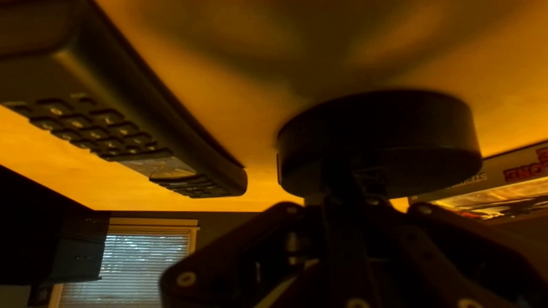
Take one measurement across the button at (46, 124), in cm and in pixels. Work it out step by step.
Actual span ≈ 1.1 cm
Edge pixels: (32, 124), (61, 124)
Span in pixels = 61 − 32 = 29 px
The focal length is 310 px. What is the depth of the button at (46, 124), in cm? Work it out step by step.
Distance from the camera = focal length × actual span / span in pixels = 310 × 1.1 / 29 = 11.8 cm
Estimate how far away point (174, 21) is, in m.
0.107
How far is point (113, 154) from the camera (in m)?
0.151
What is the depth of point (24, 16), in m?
0.091
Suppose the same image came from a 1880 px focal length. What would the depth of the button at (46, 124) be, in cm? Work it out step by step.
Distance from the camera = focal length × actual span / span in pixels = 1880 × 1.1 / 29 = 71.3 cm
